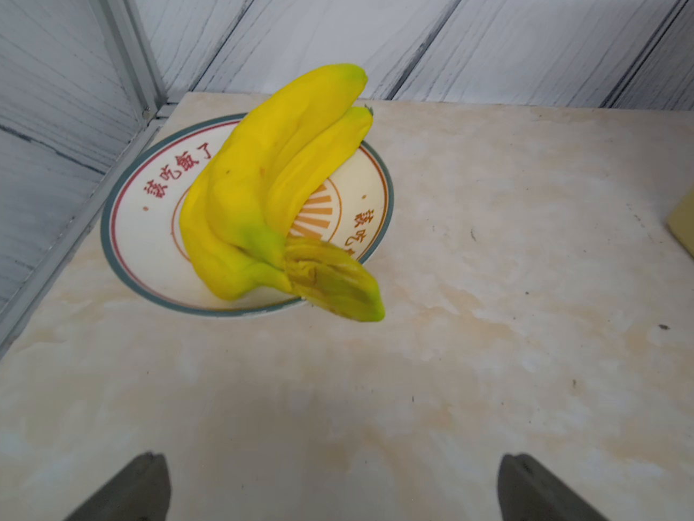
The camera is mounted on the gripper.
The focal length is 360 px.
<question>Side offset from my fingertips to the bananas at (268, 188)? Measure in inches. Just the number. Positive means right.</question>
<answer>-1.2</answer>
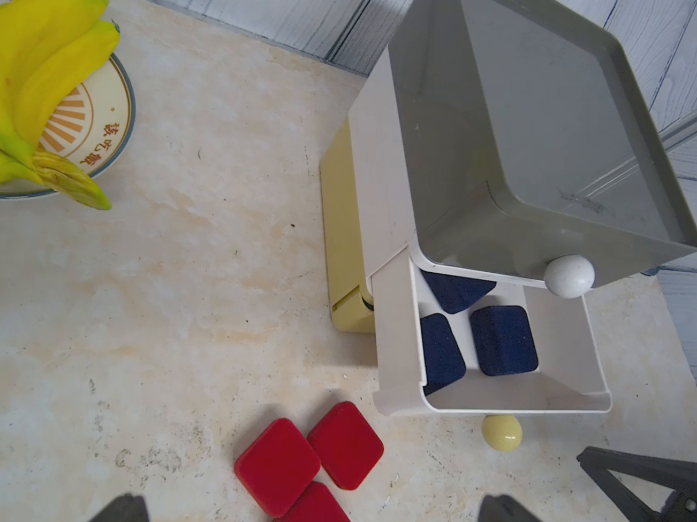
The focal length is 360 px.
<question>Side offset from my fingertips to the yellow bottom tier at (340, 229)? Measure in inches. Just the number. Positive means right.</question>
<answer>+1.5</answer>
